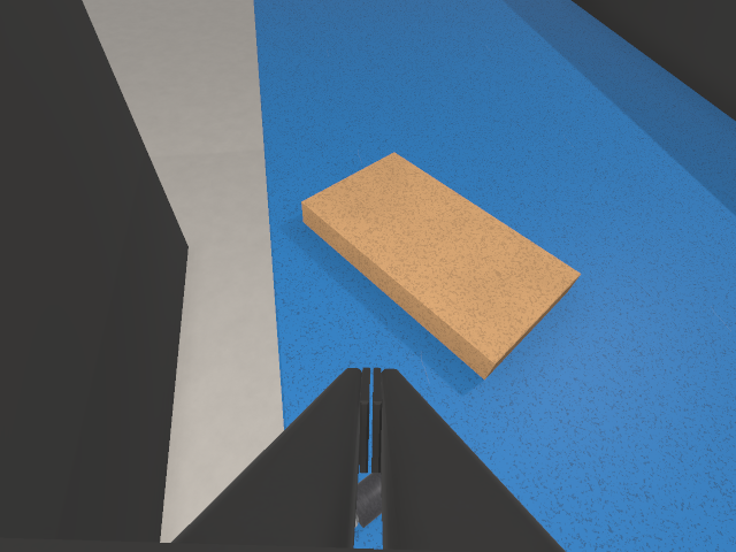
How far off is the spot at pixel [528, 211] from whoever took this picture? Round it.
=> 48 cm
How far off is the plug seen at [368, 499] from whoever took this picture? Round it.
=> 26 cm
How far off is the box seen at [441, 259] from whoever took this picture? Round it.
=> 38 cm
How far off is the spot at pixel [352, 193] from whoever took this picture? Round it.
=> 43 cm
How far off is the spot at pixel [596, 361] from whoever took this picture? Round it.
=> 36 cm
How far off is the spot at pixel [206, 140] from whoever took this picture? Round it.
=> 183 cm
